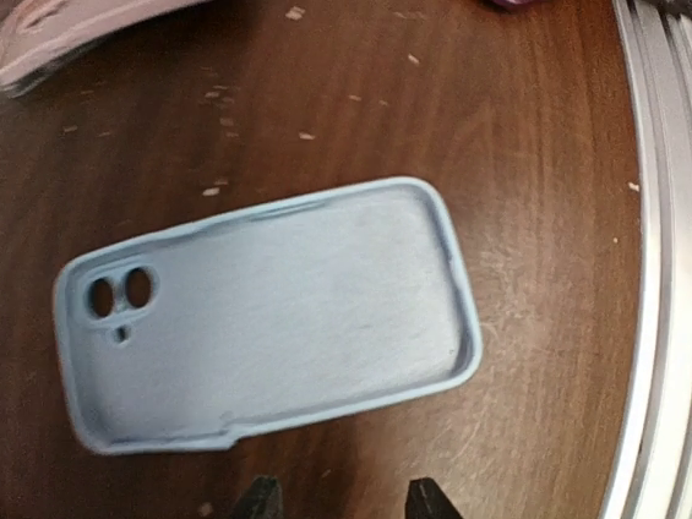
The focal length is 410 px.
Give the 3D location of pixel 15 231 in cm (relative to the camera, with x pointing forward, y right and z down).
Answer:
(15.2, -15.6, -1.6)

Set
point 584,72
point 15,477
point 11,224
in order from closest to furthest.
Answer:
point 15,477 → point 11,224 → point 584,72

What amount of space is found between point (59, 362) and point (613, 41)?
1.076ft

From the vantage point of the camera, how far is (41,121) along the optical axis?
16.7cm

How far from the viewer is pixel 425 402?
0.137 meters

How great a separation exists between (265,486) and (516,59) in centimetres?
20.6

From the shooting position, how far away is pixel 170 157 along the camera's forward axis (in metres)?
0.160

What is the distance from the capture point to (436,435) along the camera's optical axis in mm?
134

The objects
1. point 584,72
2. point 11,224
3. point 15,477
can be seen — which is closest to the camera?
point 15,477

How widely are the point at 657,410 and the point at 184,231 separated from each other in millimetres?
210

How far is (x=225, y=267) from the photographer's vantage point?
0.147 m

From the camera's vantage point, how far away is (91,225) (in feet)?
0.500

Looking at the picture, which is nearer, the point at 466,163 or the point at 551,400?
the point at 551,400

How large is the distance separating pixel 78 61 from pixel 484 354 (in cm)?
24.7

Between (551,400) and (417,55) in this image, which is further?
(417,55)

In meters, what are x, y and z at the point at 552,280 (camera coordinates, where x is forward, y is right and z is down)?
(0.149, 0.082, 0.008)

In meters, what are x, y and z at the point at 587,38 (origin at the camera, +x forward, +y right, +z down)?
(0.185, 0.136, -0.127)

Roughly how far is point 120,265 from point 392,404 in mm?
116

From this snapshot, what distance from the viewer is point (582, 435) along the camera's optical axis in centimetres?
13.3

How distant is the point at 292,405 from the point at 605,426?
0.410 feet

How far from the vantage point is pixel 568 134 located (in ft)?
0.546

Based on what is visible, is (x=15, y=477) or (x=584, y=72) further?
(x=584, y=72)

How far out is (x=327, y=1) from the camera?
0.184 m
